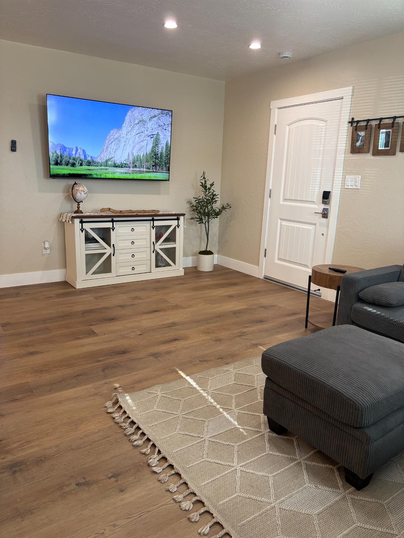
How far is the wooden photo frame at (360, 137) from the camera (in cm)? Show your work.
Endpoints: (361, 124), (359, 154)
True size ≈ 26.8 cm
Apparent size = √((361 - 359)² + (154 - 124)²) = 30 px
Focal length ≈ 400 px
Depth = focal length · true size / apparent size = 400 · 26.8 / 30 = 357.3 cm
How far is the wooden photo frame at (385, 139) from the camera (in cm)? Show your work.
Endpoints: (385, 122), (385, 156)
True size ≈ 29.1 cm
Apparent size = 156 - 122 = 34 px
Depth = focal length · true size / apparent size = 400 · 29.1 / 34 = 342.4 cm
